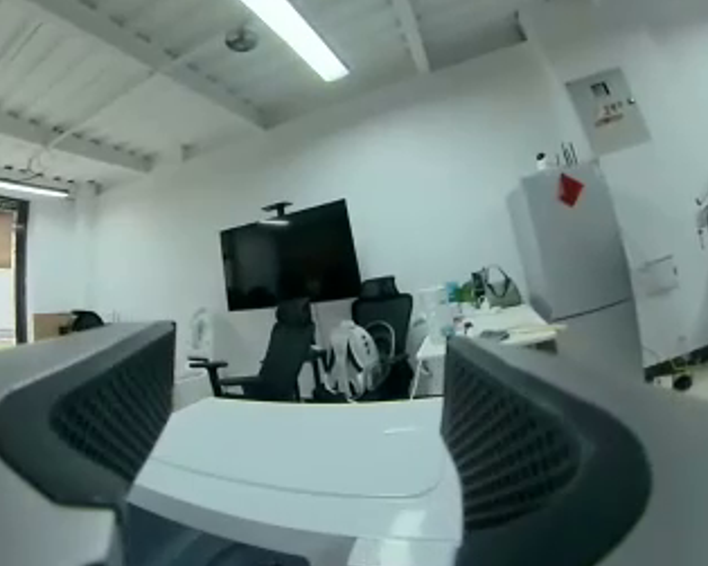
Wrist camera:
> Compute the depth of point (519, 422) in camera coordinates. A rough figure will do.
approx. 7 cm
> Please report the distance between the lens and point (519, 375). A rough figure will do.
approx. 7 cm
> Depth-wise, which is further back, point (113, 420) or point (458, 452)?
point (458, 452)
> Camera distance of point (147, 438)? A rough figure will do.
approx. 8 cm
